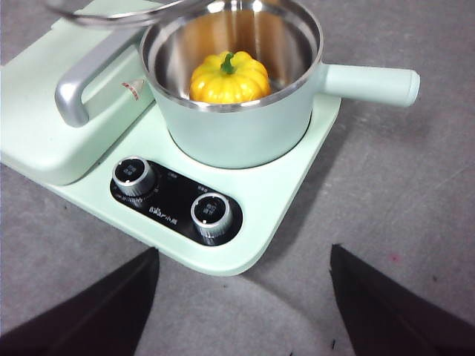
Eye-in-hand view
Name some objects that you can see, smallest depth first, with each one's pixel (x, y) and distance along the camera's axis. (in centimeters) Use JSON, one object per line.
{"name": "yellow pumpkin", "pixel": [226, 77], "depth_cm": 31.4}
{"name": "light green pot", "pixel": [283, 35], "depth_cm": 31.5}

